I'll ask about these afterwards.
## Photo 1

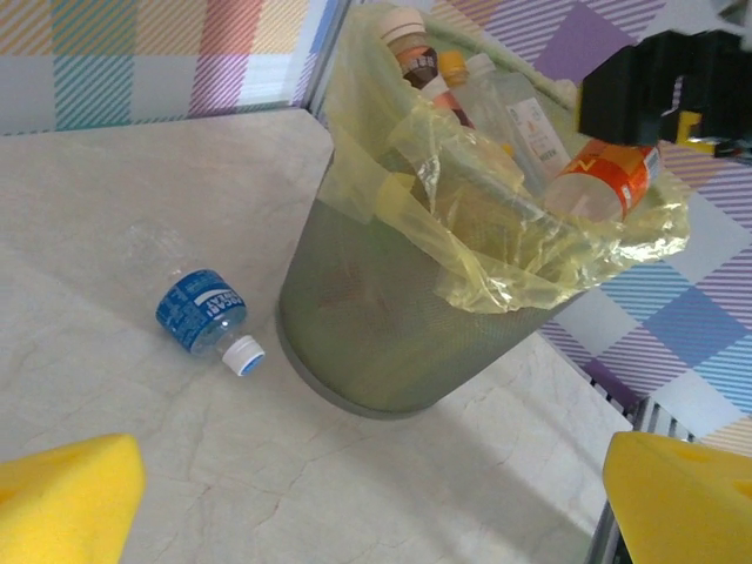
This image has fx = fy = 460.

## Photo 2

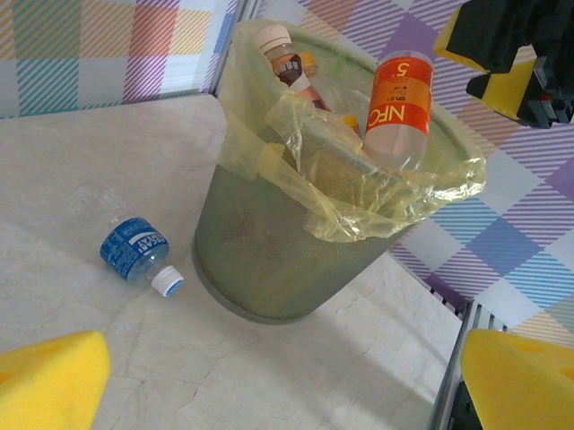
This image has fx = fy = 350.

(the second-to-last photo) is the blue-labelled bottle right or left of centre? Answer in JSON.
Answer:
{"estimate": "left"}
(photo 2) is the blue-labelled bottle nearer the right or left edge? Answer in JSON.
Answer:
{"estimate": "left"}
